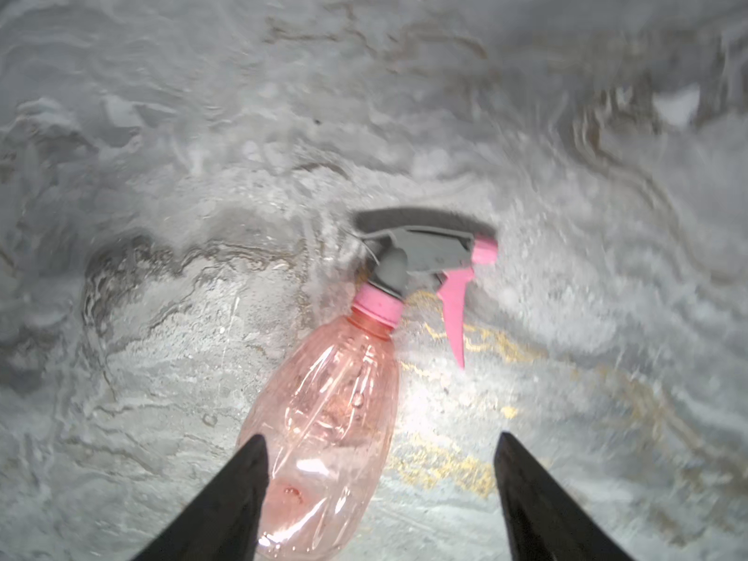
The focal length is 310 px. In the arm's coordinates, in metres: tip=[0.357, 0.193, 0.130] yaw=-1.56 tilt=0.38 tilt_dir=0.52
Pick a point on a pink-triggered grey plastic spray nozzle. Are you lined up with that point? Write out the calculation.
Pink-triggered grey plastic spray nozzle: at (424, 250)
Going straight down, the gripper lands at: (420, 330)
Error right in the picture ≈ 0.002 m
Error up in the picture ≈ 0.051 m
Picture right, in the arm's axes = (cos(yaw), sin(yaw)) = (cos(-1.56), sin(-1.56)) = (0.011, -1.000)
Picture up, in the arm's axes = (-sin(yaw), cos(yaw)) = (1.000, 0.011)
Move = error right · picture right + error up · picture up = 0.002 · (0.011, -1.000) + 0.051 · (1.000, 0.011) = (0.051, -0.001) m
Goal = tip + move = (0.357, 0.193) + (0.051, -0.001) = (0.408, 0.192) m
Length of the move = √(0.051² + (-0.001)²) = 0.051 m
Lined up (within 0.02 m)? 0.051 ≥ 0.02, so no
